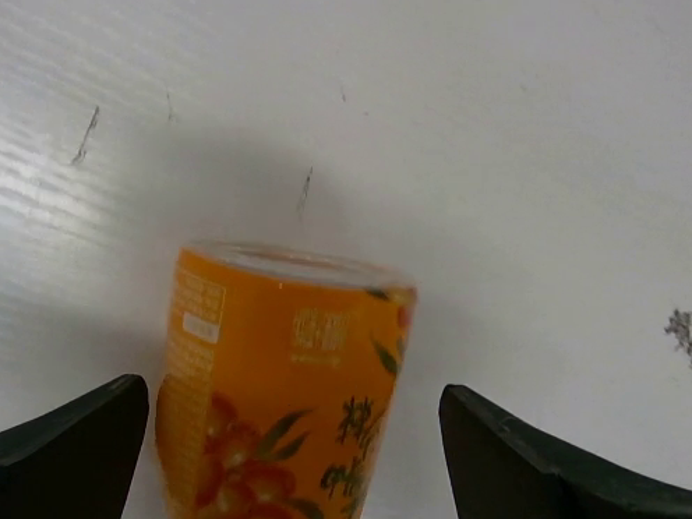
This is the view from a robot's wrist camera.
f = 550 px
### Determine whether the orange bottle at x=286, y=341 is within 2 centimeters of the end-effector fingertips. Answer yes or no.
no

